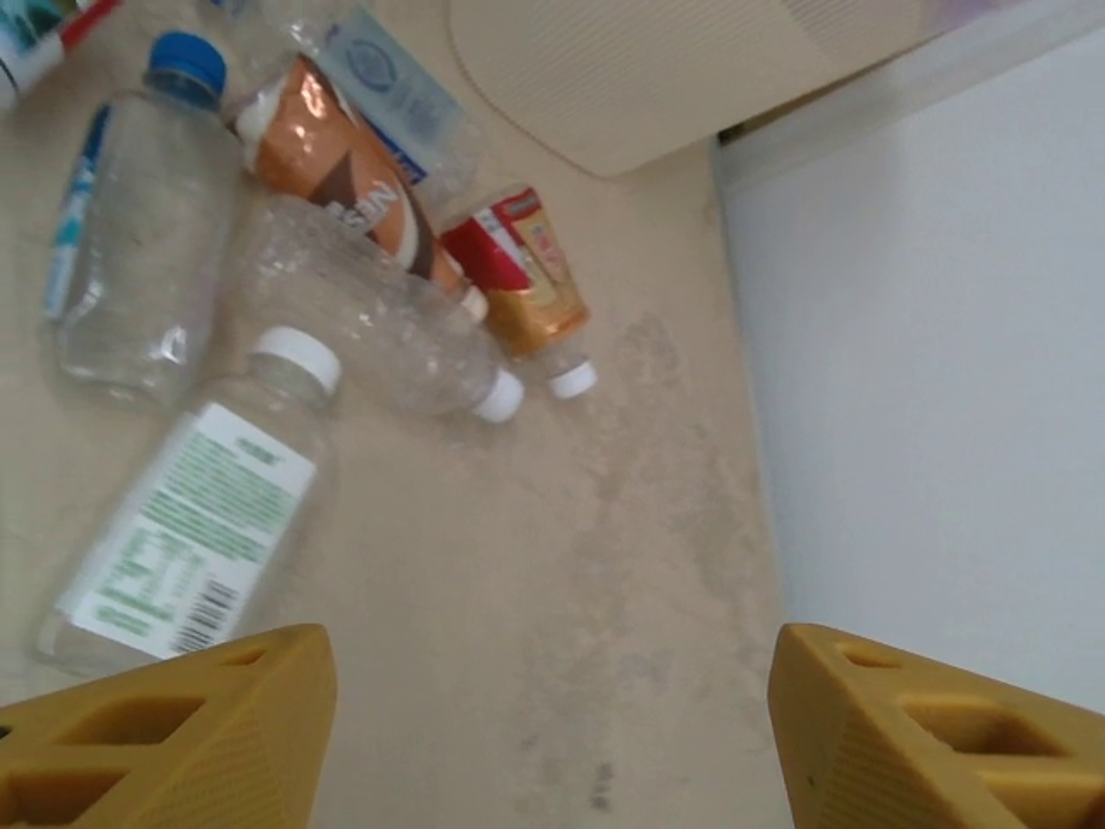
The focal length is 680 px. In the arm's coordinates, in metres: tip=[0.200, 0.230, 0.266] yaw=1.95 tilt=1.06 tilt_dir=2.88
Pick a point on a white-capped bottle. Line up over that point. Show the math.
White-capped bottle: pixel (182, 518)
Where the gripper would land: (117, 636)
Offset right in the image ~ 0.015 m
Offset up in the image ~ 0.043 m
Image right, in the arm's axes = (cos(yaw), sin(yaw)) = (cos(1.95), sin(1.95)) = (-0.370, 0.929)
Image up, in the arm's axes = (-sin(yaw), cos(yaw)) = (-0.929, -0.370)
Move = offset right * image right + offset up * image up = 0.015 * (-0.370, 0.929) + 0.043 * (-0.929, -0.370) = (-0.045, -0.002) m
New position = tip + move = (0.200, 0.230) + (-0.045, -0.002) = (0.155, 0.228) m
Distance to move = sqrt((-0.045)**2 + (-0.002)**2) = 0.045 m
Already lined up (within 0.02 m)? 0.045 >= 0.02, so no
